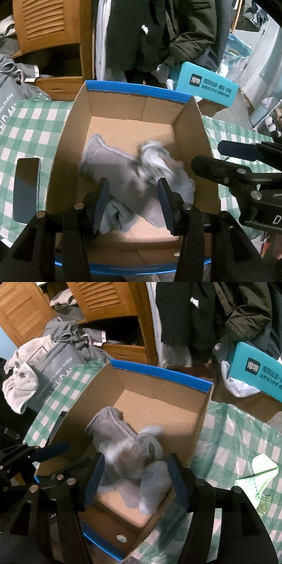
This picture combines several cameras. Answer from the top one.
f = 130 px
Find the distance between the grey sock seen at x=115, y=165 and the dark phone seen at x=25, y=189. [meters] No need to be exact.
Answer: About 0.22 meters
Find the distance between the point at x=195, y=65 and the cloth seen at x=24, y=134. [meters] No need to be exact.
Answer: About 0.62 meters
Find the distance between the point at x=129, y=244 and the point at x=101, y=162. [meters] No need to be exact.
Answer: About 0.16 meters
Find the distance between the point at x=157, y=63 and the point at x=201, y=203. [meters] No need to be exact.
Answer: About 0.54 meters
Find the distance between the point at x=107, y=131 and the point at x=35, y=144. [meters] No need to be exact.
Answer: About 0.19 meters
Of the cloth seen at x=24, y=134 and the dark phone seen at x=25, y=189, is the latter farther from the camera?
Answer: No
